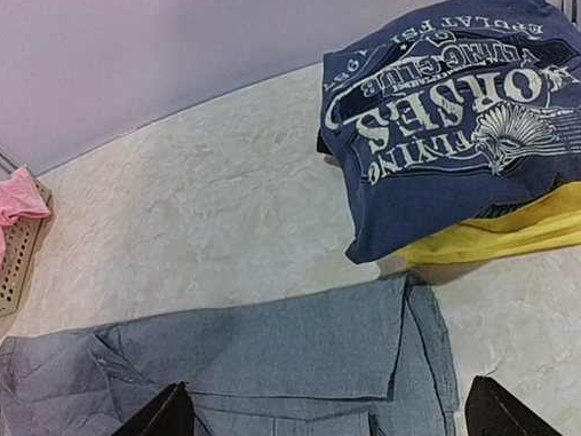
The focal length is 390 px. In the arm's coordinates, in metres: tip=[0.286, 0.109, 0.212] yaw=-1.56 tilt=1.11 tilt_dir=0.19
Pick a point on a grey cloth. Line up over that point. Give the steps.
Grey cloth: pixel (329, 385)
Where the gripper would land: (424, 432)
Error right in the picture ≈ -0.071 m
Error up in the picture ≈ 0.045 m
Picture right, in the arm's axes = (cos(yaw), sin(yaw)) = (cos(-1.56), sin(-1.56)) = (0.011, -1.000)
Picture up, in the arm's axes = (-sin(yaw), cos(yaw)) = (1.000, 0.011)
Move = error right × picture right + error up × picture up = -0.071 × (0.011, -1.000) + 0.045 × (1.000, 0.011) = (0.044, 0.071) m
Target = tip + move = (0.286, 0.109) + (0.044, 0.071) = (0.330, 0.180) m
Length of the move = √(0.044² + 0.071²) = 0.084 m
Lined up to begin with (within 0.02 m)? 0.084 ≥ 0.02, so no
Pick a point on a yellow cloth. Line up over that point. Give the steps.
Yellow cloth: pixel (579, 212)
Where the gripper would land: (424, 432)
Error right in the picture ≈ 0.157 m
Error up in the picture ≈ 0.146 m
Picture right, in the arm's axes = (cos(yaw), sin(yaw)) = (cos(-1.56), sin(-1.56)) = (0.011, -1.000)
Picture up, in the arm's axes = (-sin(yaw), cos(yaw)) = (1.000, 0.011)
Move = error right × picture right + error up × picture up = 0.157 × (0.011, -1.000) + 0.146 × (1.000, 0.011) = (0.148, -0.155) m
Target = tip + move = (0.286, 0.109) + (0.148, -0.155) = (0.434, -0.046) m
Length of the move = √(0.148² + (-0.155)²) = 0.214 m
Lined up to begin with (within 0.02 m)? 0.214 ≥ 0.02, so no
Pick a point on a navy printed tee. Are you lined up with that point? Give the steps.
Navy printed tee: pixel (477, 104)
Where the gripper would land: (424, 432)
Error right in the picture ≈ 0.089 m
Error up in the picture ≈ 0.225 m
Picture right, in the arm's axes = (cos(yaw), sin(yaw)) = (cos(-1.56), sin(-1.56)) = (0.011, -1.000)
Picture up, in the arm's axes = (-sin(yaw), cos(yaw)) = (1.000, 0.011)
Move = error right × picture right + error up × picture up = 0.089 × (0.011, -1.000) + 0.225 × (1.000, 0.011) = (0.226, -0.087) m
Target = tip + move = (0.286, 0.109) + (0.226, -0.087) = (0.512, 0.022) m
Length of the move = √(0.226² + (-0.087)²) = 0.242 m
Lined up (within 0.02 m)? 0.242 ≥ 0.02, so no
